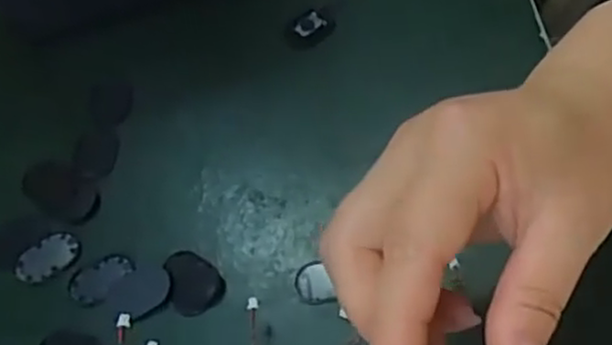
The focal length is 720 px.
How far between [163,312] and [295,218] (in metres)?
0.07

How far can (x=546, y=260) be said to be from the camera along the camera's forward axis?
0.659 ft

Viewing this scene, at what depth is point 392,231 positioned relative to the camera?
0.20m

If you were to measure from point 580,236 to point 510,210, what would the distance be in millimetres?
25

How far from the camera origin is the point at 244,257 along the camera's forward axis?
34.2 centimetres

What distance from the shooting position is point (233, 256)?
1.125ft

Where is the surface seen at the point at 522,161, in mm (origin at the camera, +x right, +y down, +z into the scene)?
(63, -3, 201)

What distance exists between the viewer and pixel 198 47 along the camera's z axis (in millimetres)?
423

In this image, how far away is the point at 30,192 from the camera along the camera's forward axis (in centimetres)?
37.8

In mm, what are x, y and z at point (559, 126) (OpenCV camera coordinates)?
(76, -14, 207)

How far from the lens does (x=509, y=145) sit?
20.1cm

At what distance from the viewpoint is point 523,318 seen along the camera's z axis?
19.6cm

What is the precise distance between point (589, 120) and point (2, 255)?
27.1cm

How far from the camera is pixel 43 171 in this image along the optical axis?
1.267 ft

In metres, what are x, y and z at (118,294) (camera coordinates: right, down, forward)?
(-0.079, 0.054, 0.344)
